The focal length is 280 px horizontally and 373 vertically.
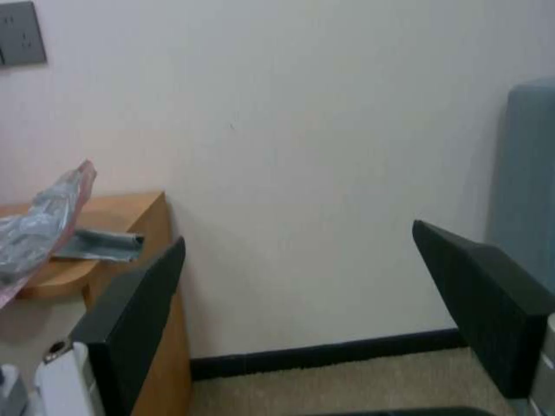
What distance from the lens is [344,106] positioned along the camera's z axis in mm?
661

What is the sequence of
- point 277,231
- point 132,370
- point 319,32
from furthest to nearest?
point 277,231, point 319,32, point 132,370

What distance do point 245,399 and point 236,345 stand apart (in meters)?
0.11

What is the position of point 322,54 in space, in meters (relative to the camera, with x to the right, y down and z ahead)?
(0.101, -0.262, 0.633)

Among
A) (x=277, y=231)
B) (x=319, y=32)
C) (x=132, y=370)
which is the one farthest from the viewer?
(x=277, y=231)

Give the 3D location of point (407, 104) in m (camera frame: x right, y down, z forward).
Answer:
(0.309, -0.186, 0.665)

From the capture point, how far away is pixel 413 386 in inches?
29.95

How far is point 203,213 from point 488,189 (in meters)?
0.73

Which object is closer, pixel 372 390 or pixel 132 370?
pixel 132 370

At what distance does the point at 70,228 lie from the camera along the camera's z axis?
390 mm

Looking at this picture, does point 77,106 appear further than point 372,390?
No

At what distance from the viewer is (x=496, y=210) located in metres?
0.70

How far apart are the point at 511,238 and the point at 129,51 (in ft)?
3.08

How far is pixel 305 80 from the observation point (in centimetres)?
64.5

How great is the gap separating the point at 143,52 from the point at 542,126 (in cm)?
84.6

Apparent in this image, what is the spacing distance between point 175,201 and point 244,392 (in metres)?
0.44

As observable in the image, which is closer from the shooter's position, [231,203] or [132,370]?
[132,370]

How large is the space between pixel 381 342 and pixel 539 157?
0.51 meters

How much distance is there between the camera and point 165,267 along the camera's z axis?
0.10m

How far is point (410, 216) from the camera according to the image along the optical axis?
73.2 centimetres

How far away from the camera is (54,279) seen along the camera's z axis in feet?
1.20

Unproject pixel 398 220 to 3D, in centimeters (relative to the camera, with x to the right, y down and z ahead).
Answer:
(31.4, 2.2, 73.4)

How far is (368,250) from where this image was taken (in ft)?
2.47
